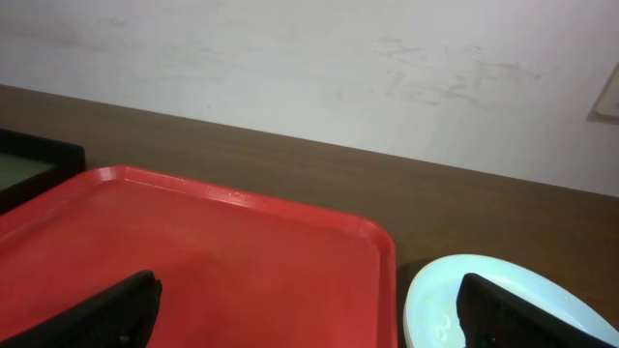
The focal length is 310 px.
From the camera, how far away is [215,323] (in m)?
0.262

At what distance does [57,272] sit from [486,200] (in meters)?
0.566

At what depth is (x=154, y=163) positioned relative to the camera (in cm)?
49.1

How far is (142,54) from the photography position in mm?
637

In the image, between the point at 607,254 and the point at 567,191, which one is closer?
the point at 607,254

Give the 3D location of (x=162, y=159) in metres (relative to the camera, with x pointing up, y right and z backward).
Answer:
(0.022, -0.236, -0.510)

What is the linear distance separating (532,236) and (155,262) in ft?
1.556

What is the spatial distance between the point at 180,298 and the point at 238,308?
53 millimetres

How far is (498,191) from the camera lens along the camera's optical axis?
53.0 cm

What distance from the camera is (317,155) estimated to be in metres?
0.580

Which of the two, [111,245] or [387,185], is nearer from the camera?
[111,245]

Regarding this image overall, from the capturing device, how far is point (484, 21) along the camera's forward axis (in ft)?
1.628

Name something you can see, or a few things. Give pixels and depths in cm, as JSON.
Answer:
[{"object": "pale wall", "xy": [309, 68], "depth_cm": 58.2}]

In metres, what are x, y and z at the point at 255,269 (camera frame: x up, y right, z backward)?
(-0.098, -0.052, -0.319)

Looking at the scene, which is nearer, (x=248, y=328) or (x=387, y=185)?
(x=248, y=328)

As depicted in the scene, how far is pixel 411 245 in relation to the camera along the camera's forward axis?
38.3 cm

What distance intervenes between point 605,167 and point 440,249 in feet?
1.385

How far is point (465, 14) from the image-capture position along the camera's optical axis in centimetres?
49.7
